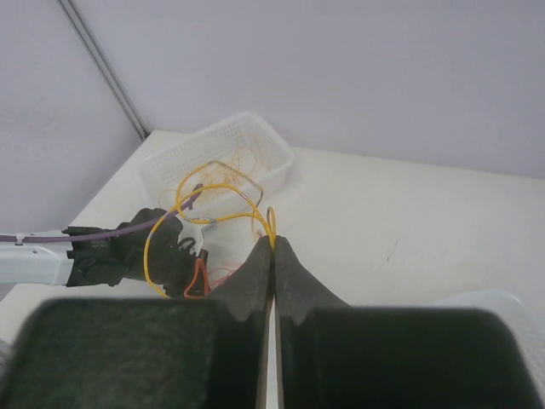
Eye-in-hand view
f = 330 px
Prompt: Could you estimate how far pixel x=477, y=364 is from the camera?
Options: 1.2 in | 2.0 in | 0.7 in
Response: 1.2 in

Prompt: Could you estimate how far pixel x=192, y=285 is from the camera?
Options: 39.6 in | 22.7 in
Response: 22.7 in

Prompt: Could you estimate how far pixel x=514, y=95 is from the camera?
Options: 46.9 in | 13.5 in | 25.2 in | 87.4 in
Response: 25.2 in

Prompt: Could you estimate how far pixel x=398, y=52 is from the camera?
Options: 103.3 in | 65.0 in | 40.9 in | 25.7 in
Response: 25.7 in

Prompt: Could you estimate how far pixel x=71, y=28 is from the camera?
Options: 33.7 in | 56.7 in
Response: 33.7 in

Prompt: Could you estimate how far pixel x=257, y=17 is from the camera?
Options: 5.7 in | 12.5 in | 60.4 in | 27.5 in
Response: 27.5 in

